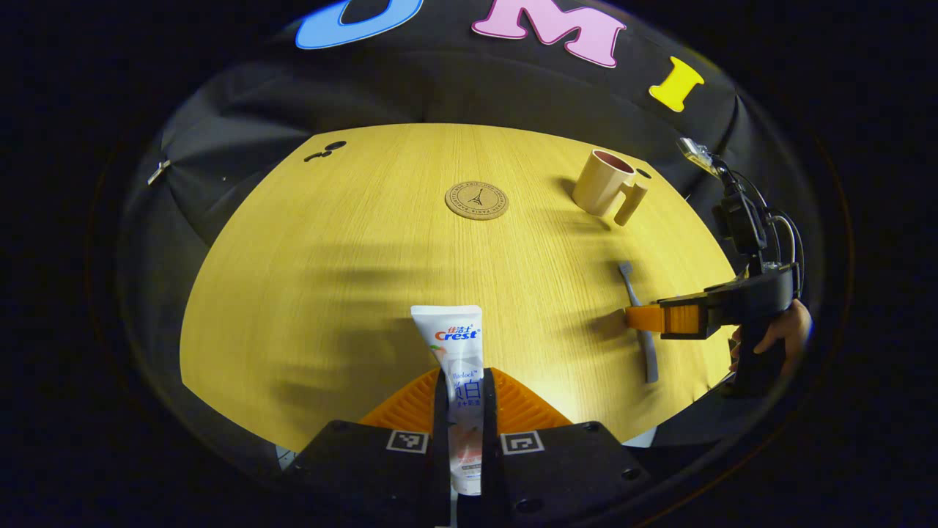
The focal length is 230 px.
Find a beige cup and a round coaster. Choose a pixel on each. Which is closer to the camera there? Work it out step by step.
Beige cup: pixel (607, 177), depth ≈ 27.0 cm
Round coaster: pixel (477, 200), depth ≈ 31.8 cm
Compare the depths: 27.0 < 31.8
Answer: beige cup
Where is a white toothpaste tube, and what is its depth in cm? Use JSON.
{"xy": [448, 323], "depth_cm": 11.5}
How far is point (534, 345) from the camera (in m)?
0.212
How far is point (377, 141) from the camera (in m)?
0.416
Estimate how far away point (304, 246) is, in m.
0.247
